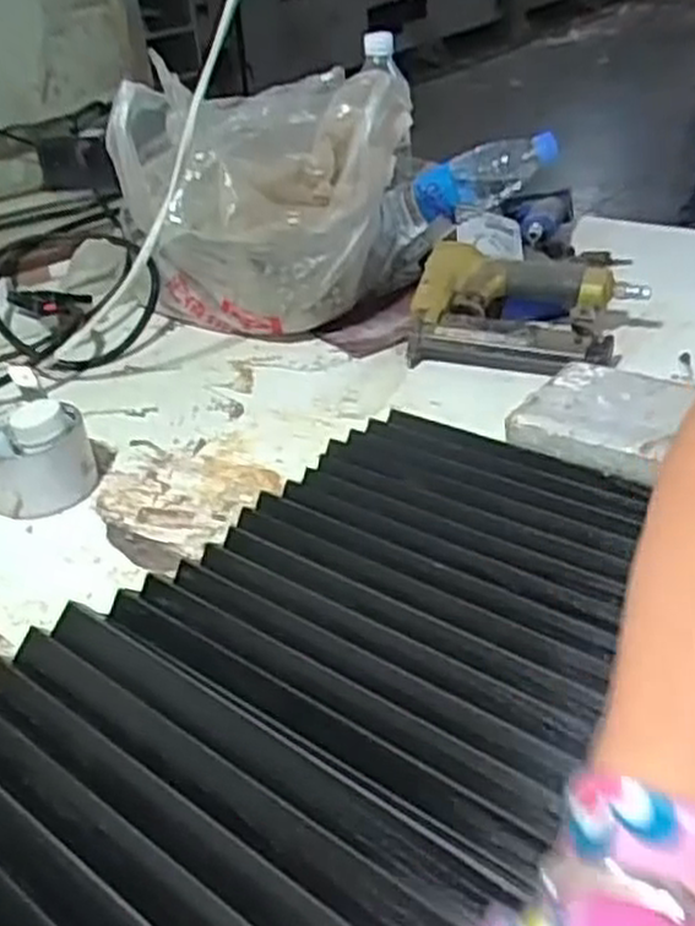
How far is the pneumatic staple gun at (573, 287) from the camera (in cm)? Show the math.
Endpoints: (419, 281), (648, 298)
Actual size ≈ 20.9 cm
Apparent size = √((648 - 419)² + (298 - 281)²) = 230 px
Focal length ≈ 910 px
Distance from the camera = focal length · actual size / apparent size = 910 · 20.9 / 230 = 82.7 cm
